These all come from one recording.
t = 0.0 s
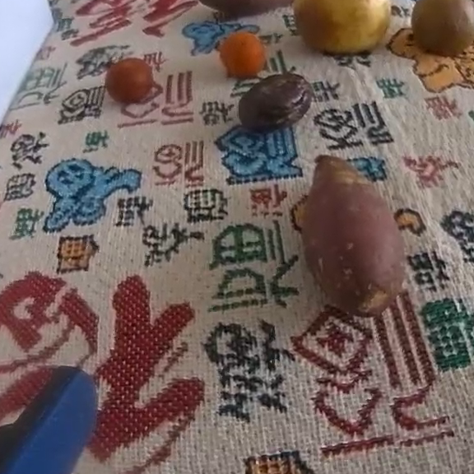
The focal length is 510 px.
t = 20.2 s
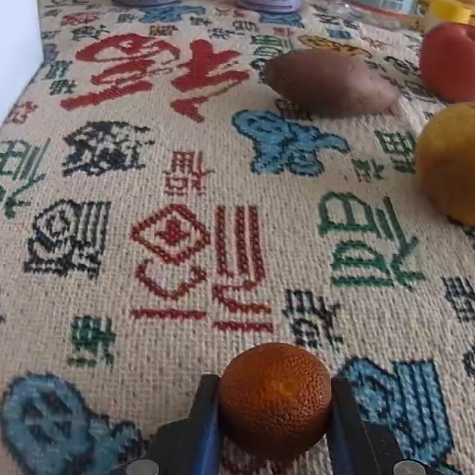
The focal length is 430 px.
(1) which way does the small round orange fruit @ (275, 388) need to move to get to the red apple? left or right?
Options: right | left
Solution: right
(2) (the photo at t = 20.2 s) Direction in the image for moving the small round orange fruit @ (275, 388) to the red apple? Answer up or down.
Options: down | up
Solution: up
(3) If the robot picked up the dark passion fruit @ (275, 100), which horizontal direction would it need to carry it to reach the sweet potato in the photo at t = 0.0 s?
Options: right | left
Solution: right
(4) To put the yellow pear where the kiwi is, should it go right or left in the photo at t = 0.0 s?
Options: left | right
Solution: right
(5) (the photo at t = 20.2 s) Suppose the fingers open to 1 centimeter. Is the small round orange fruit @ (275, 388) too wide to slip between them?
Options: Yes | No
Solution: Yes
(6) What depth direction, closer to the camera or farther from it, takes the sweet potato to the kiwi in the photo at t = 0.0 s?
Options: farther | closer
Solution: farther
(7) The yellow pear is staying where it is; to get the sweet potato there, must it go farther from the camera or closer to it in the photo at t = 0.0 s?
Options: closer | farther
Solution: farther
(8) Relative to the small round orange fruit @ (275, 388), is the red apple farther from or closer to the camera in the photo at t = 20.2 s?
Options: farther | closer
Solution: farther
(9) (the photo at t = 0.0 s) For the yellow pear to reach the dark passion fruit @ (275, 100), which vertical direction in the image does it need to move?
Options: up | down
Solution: down
